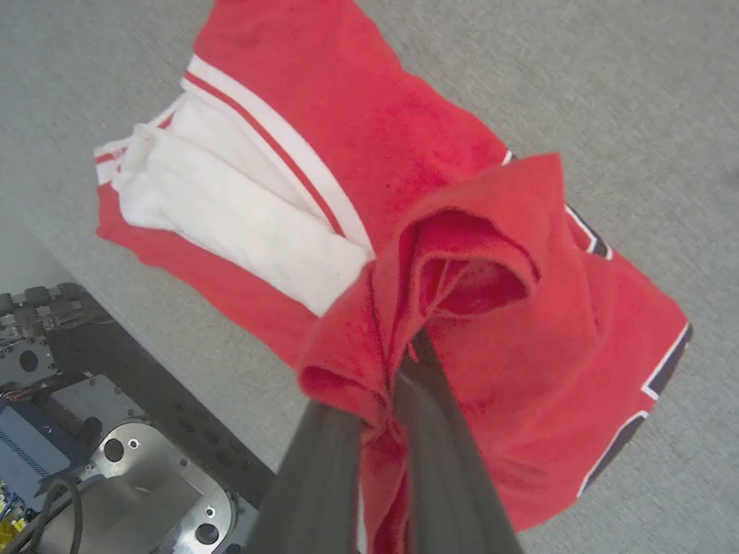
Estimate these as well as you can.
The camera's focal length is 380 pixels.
Q1. Determine whether pixel (289, 414) is positioned at a distance of less than 9 centimeters from the camera.
1. No 2. Yes
A1. 1. No

Q2. Determine whether pixel (686, 131) is positioned at a distance of less than 29 centimeters from the camera.
1. No 2. Yes
A2. 2. Yes

Q3. Determine whether pixel (623, 25) is positioned at a distance of less than 8.4 centimeters from the camera.
1. Yes 2. No
A3. 2. No

Q4. Determine whether pixel (289, 82) is positioned at a distance of less than 30 centimeters from the camera.
1. Yes 2. No
A4. 1. Yes

